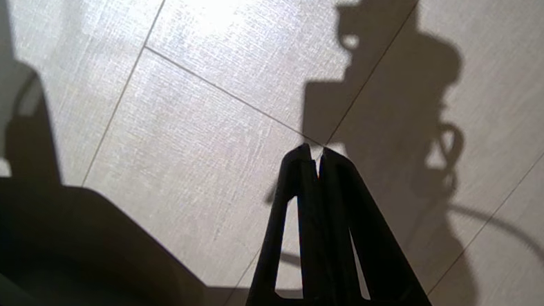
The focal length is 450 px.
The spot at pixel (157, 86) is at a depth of forty-three centimetres.
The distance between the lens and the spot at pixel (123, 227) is forty-nine centimetres.
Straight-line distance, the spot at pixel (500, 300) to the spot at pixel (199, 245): thirty-six centimetres.
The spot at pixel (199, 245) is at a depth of forty-nine centimetres.
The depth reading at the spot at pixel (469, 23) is forty-one centimetres.
